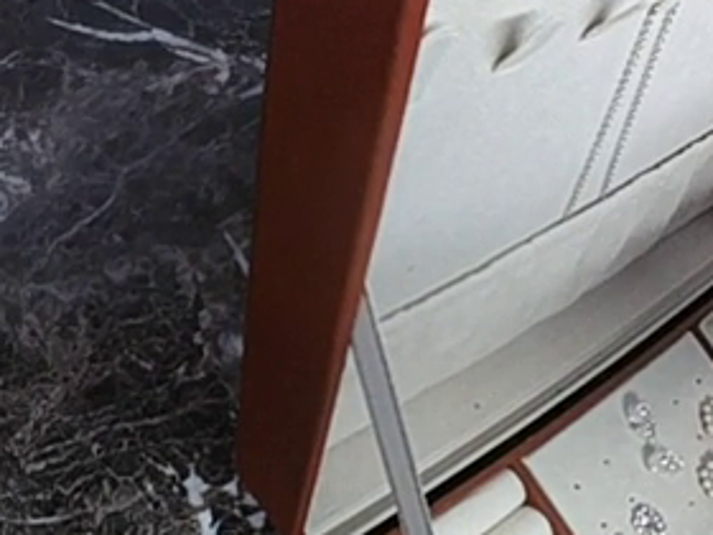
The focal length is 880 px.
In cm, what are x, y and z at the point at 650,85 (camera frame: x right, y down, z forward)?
(7.5, -4.5, 21.0)

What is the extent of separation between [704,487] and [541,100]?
0.15m

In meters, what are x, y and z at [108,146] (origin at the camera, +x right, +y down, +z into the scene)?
(-0.096, -0.046, 0.326)

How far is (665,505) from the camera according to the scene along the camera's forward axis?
0.840ft

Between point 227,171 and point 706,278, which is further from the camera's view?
point 227,171

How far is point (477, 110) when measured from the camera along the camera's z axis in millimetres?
166

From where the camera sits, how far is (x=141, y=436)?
0.28m

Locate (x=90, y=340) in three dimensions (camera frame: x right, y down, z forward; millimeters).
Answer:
(-91, 25, 290)

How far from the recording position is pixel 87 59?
34.1 centimetres

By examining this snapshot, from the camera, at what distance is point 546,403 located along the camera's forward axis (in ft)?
0.85

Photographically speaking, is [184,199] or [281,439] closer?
[281,439]

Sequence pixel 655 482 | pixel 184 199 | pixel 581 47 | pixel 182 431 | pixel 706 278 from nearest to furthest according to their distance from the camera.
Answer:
pixel 581 47
pixel 655 482
pixel 182 431
pixel 706 278
pixel 184 199

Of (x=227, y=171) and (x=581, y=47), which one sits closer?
(x=581, y=47)

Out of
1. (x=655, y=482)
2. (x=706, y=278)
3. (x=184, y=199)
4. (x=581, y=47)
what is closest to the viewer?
(x=581, y=47)

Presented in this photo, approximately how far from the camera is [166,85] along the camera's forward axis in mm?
348

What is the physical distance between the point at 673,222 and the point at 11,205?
24.1 cm

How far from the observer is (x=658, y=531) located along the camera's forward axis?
0.820 ft

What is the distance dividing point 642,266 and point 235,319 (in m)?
0.15

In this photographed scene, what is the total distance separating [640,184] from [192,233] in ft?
0.53

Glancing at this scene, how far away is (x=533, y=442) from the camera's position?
253mm

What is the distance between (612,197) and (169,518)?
17.0 cm

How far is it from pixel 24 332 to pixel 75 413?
3.4 cm

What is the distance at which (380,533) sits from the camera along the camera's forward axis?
228 mm
